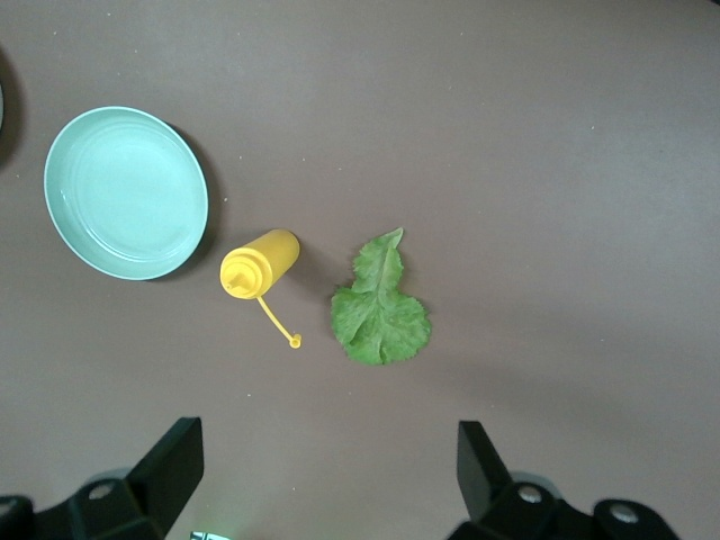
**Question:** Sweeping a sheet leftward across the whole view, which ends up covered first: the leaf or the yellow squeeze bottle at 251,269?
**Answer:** The leaf

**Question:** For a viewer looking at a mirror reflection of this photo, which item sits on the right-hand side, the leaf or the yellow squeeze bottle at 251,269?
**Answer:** The yellow squeeze bottle

